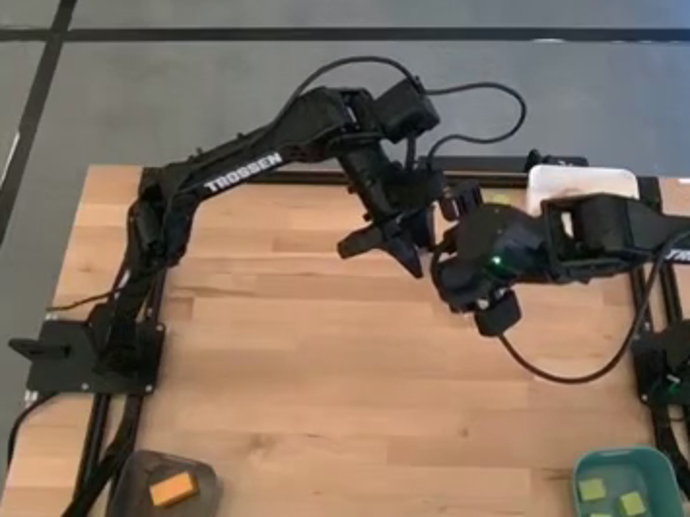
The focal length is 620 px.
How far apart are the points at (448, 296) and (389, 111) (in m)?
0.228
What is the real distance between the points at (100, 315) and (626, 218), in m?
0.738
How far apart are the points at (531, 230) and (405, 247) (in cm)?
22.0
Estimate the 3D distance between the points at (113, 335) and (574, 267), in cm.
65.7
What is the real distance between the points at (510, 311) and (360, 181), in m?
0.241
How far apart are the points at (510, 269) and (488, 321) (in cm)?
13.3
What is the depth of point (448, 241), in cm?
72.9
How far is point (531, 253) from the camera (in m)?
0.604
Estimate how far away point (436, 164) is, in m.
0.749
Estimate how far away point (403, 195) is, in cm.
73.6
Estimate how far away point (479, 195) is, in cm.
71.3
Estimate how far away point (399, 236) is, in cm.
74.8
